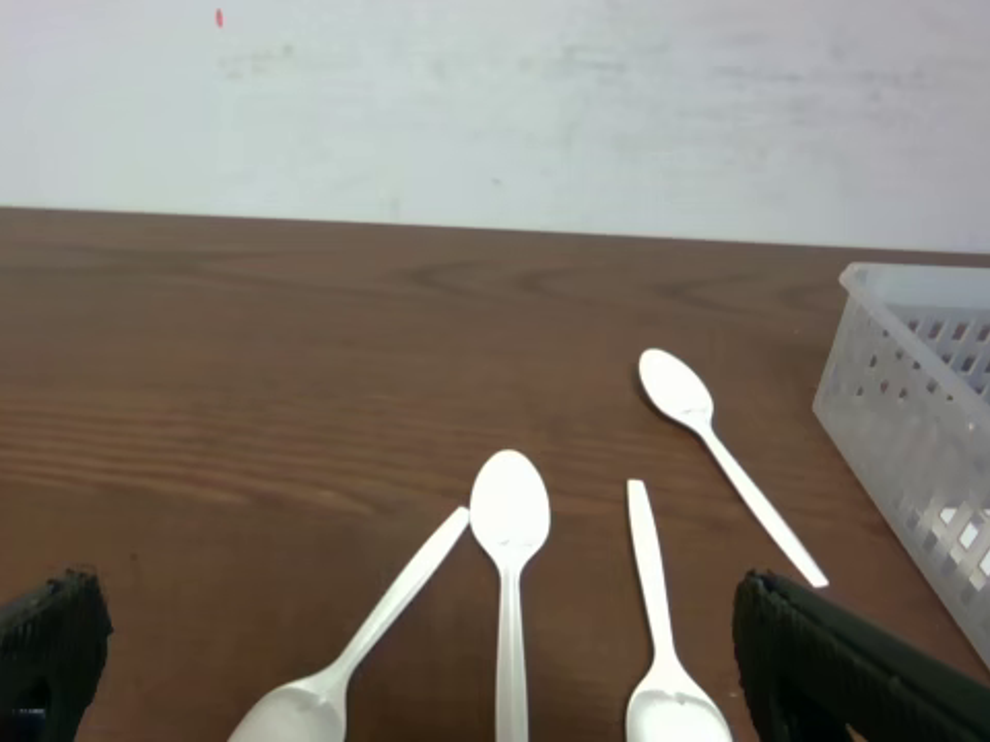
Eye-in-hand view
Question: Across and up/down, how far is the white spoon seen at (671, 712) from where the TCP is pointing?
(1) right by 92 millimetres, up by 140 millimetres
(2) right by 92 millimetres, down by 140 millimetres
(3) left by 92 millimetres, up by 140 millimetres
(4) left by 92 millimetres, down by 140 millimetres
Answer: (2)

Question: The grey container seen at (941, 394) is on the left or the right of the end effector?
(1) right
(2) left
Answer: (1)

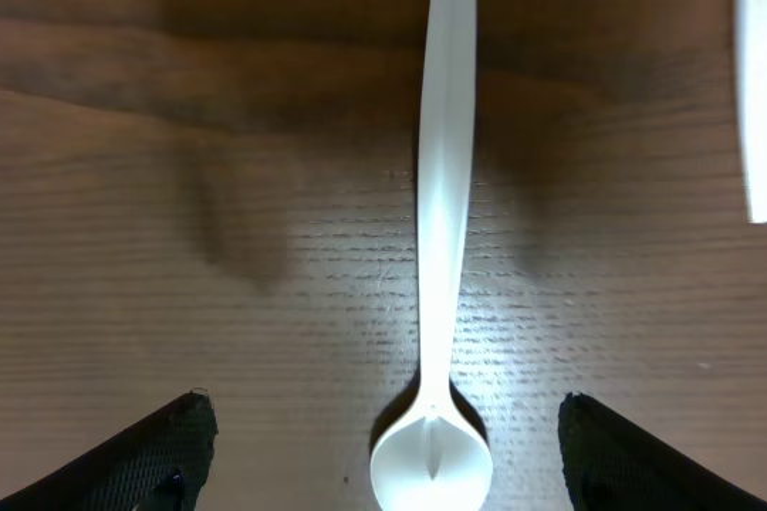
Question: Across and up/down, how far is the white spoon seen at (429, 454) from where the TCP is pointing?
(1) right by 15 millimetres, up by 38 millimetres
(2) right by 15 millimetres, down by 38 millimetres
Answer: (2)

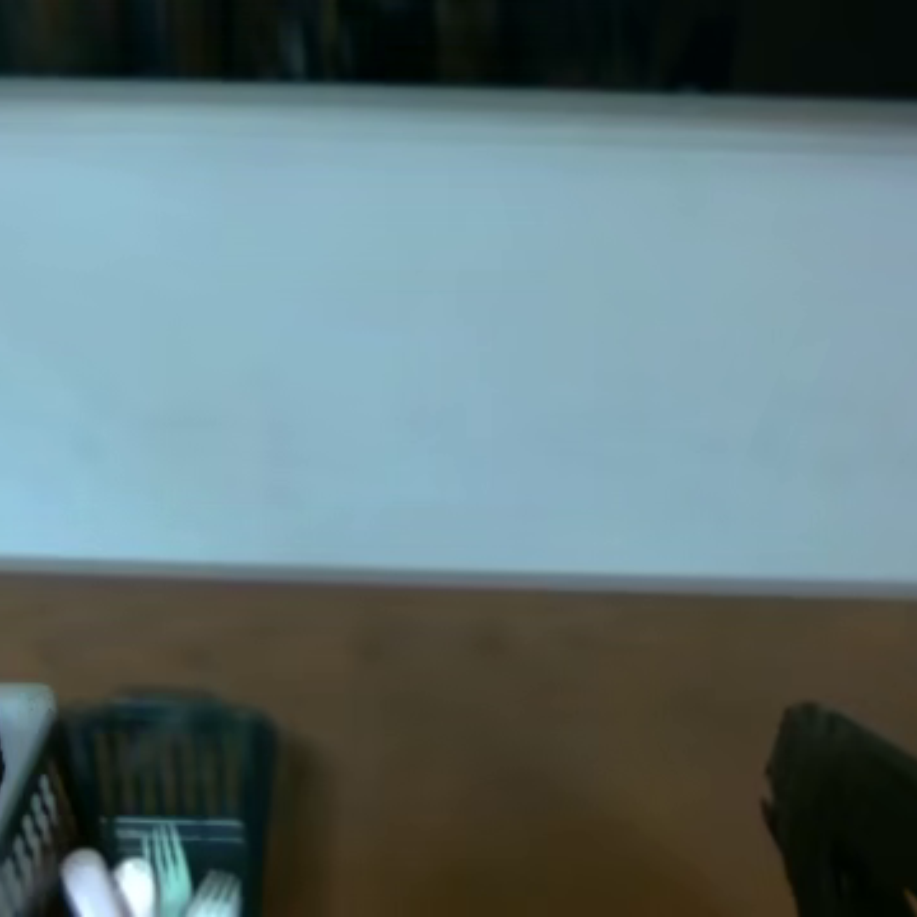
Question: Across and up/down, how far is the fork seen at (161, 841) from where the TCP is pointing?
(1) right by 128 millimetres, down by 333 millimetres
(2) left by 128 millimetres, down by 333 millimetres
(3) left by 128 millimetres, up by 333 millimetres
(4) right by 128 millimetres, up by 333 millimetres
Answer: (2)

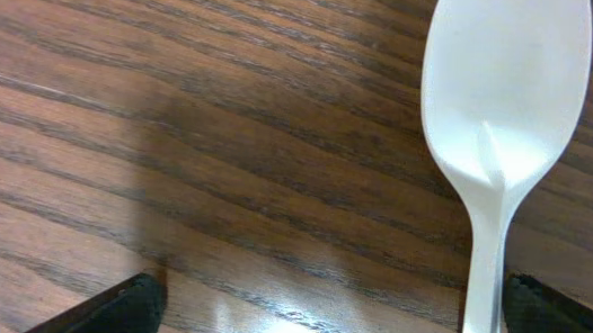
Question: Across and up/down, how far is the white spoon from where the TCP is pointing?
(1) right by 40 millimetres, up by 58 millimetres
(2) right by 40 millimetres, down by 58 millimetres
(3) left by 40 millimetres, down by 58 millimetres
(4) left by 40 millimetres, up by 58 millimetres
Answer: (1)

